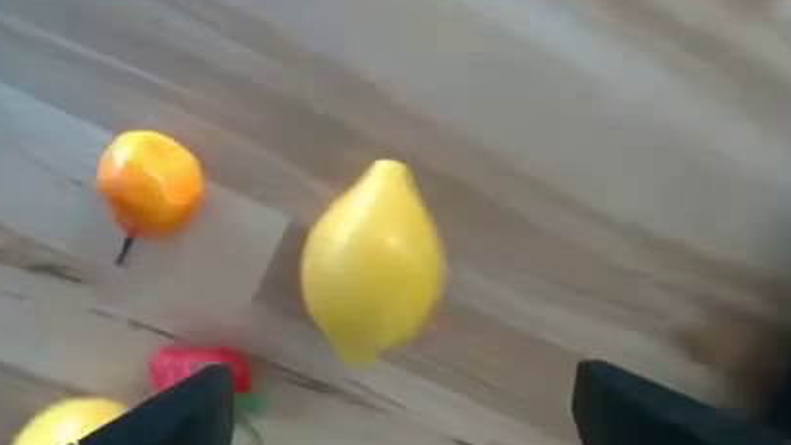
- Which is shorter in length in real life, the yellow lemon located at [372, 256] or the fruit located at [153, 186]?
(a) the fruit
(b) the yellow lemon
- a
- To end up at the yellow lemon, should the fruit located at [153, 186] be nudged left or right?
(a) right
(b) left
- a
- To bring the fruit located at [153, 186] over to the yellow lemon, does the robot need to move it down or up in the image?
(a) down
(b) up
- a
